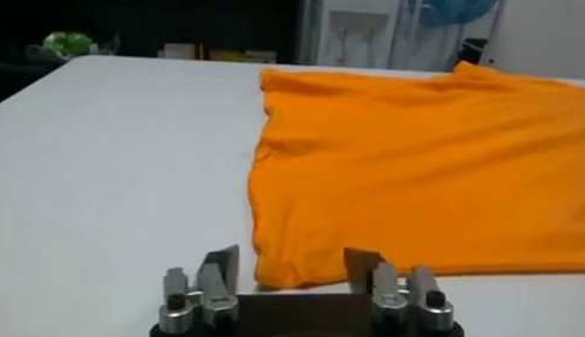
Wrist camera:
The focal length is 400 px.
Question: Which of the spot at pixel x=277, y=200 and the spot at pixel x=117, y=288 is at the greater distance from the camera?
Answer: The spot at pixel x=277, y=200

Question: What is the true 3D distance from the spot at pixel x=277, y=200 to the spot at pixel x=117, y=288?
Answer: About 12 cm

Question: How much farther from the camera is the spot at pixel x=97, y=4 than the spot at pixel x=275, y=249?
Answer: About 149 cm

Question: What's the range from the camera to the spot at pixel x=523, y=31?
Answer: About 196 cm

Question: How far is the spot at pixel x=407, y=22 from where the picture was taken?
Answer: About 185 cm

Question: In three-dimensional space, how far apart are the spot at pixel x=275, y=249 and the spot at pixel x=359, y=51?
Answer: About 149 cm

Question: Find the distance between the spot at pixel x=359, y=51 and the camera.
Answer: About 160 cm

